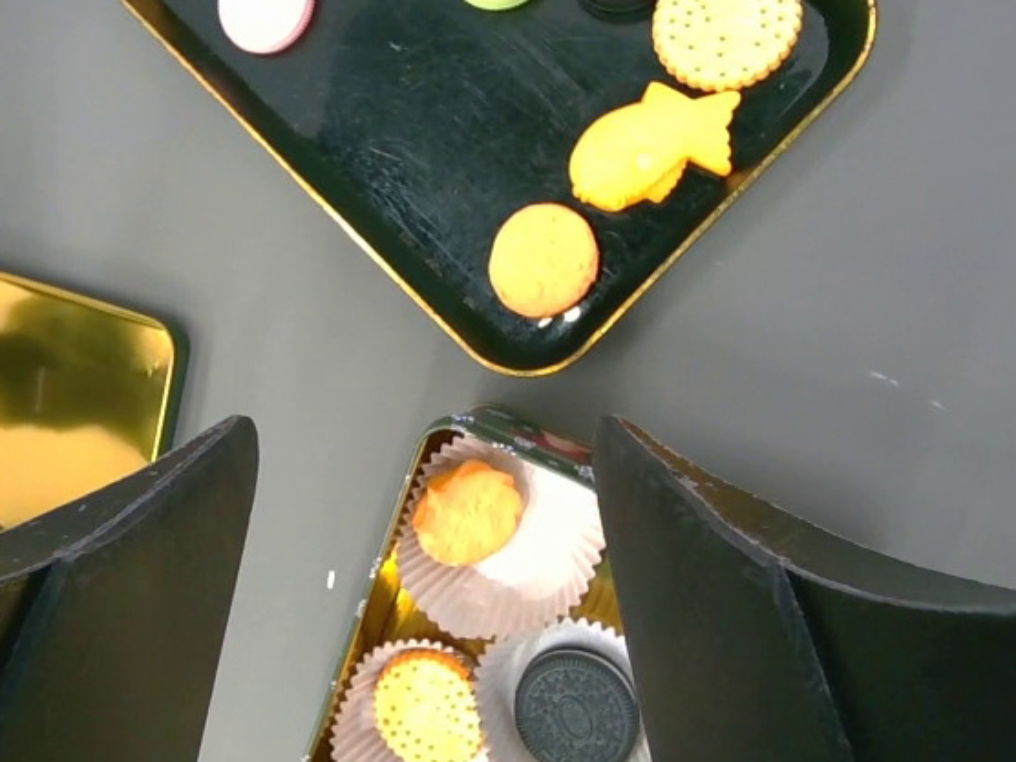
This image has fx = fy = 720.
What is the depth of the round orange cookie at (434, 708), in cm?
30.1
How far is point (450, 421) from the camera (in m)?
0.247
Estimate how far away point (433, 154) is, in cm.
29.2
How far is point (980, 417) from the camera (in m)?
0.238
